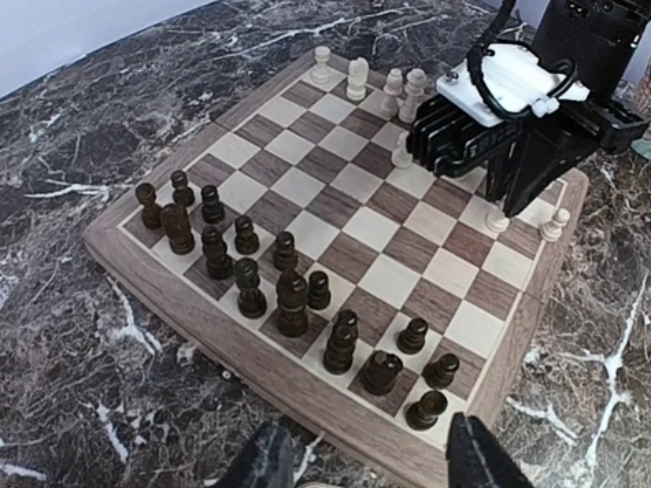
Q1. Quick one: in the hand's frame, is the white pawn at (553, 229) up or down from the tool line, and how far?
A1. 6.8 cm down

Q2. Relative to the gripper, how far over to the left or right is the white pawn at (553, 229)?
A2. 13.6 cm right

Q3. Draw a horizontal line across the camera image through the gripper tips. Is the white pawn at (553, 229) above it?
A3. yes

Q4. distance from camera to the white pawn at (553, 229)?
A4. about 32.0 cm

